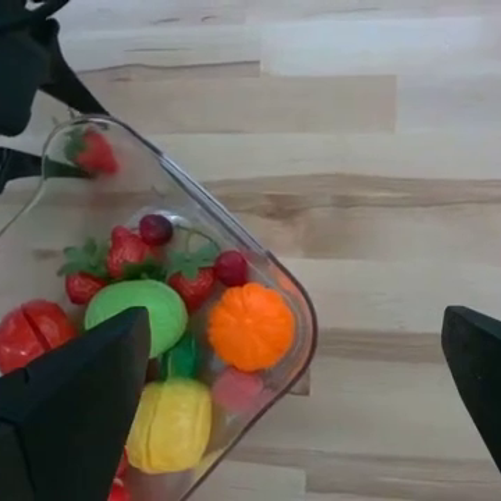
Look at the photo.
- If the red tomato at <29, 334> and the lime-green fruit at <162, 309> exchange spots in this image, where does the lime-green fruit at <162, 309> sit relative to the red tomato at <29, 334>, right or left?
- left
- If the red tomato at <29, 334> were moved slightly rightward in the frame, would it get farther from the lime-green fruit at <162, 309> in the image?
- no
